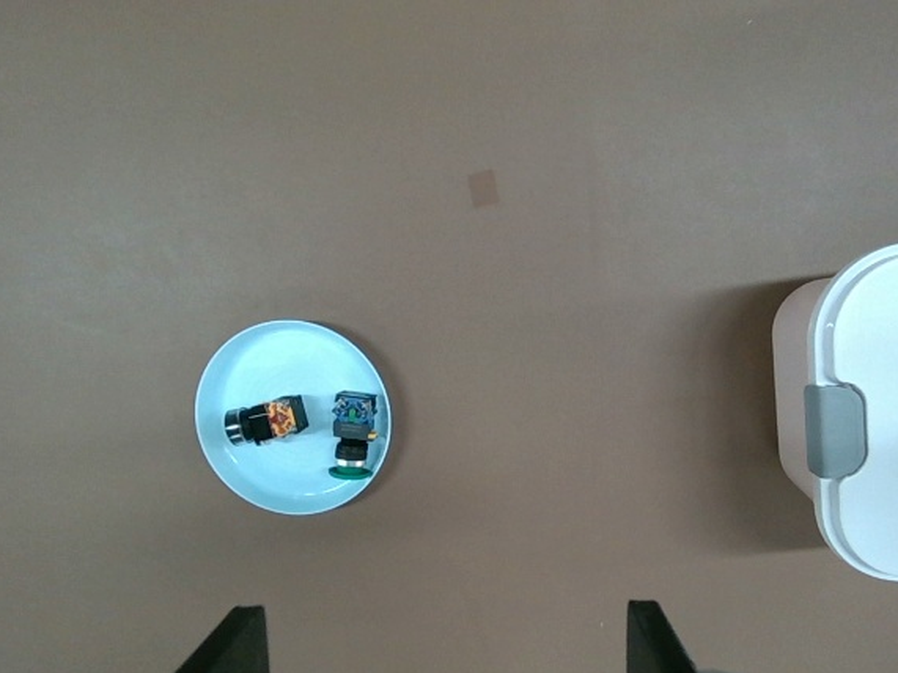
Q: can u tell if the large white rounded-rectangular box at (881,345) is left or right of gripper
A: Right
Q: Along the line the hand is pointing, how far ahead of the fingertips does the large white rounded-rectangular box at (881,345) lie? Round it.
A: 0.24 metres
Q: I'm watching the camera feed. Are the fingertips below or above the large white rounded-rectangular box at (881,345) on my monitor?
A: Below
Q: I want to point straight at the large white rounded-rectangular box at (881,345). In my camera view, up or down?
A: Up
